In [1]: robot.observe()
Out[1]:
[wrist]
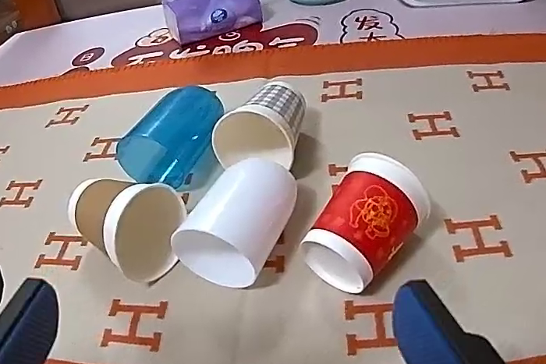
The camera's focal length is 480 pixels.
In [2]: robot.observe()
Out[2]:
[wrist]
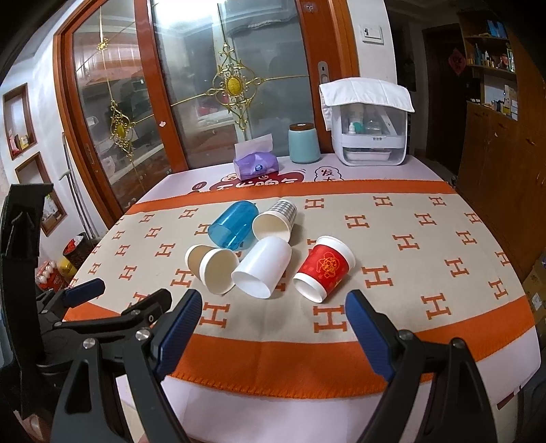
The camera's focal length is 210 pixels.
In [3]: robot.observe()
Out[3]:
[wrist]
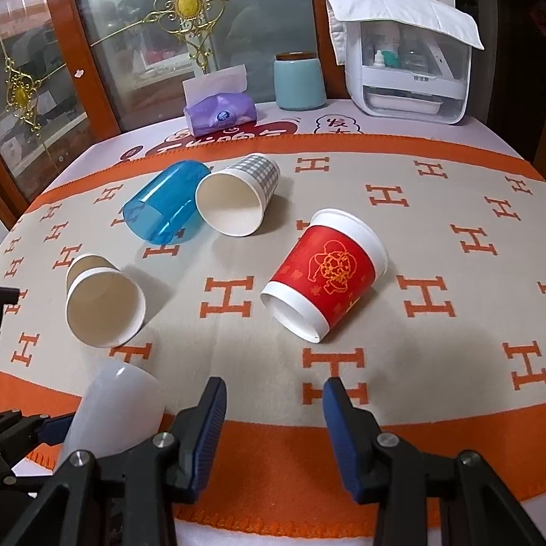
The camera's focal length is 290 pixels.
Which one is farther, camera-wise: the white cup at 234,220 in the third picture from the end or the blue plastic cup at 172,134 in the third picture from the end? The blue plastic cup is deeper.
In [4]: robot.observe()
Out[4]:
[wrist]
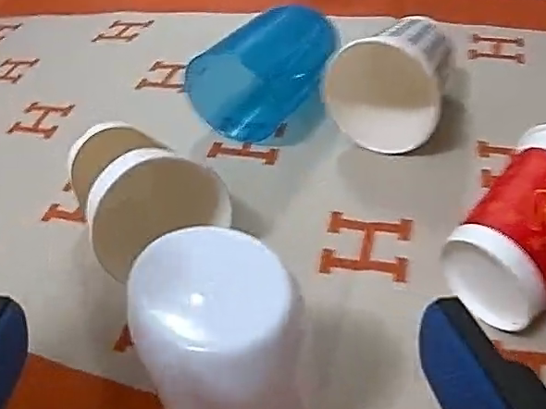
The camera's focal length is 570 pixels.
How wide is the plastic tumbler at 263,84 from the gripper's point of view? Best guess: 6.7 centimeters.
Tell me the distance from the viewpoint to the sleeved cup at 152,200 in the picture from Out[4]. Roughly 26.2 centimeters from the viewpoint.
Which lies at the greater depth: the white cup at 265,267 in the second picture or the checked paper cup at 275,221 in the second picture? Looks like the checked paper cup.
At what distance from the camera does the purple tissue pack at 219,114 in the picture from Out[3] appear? That's 45.9 centimeters.
